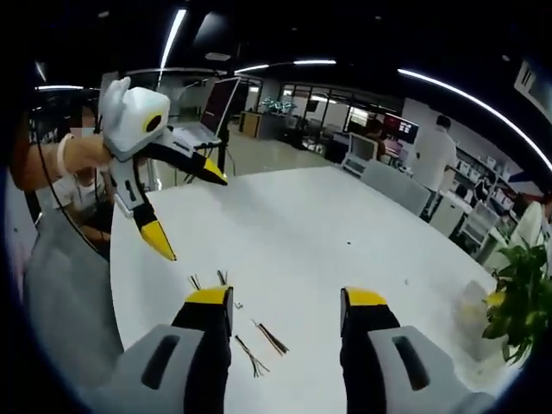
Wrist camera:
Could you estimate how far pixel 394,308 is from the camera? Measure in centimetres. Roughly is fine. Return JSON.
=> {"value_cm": 32}
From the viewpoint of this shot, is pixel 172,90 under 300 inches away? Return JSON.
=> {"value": true}
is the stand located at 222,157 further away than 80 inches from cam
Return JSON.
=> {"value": false}
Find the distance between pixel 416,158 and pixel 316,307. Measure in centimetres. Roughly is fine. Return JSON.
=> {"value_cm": 283}
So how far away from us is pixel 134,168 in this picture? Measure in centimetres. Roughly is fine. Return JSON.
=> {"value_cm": 15}
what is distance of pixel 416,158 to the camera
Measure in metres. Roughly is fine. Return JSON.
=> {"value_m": 2.12}
